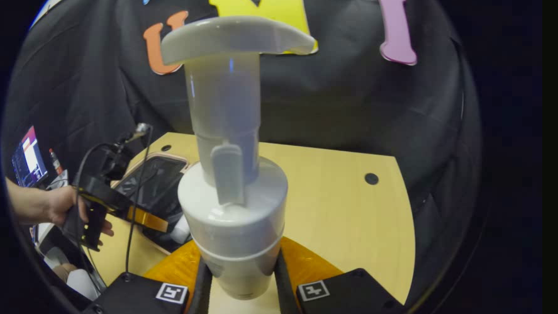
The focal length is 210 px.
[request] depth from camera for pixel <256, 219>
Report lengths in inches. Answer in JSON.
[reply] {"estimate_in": 2.8}
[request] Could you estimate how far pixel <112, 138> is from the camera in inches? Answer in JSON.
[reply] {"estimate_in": 31.5}
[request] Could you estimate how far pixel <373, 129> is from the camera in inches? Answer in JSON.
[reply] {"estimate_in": 28.9}
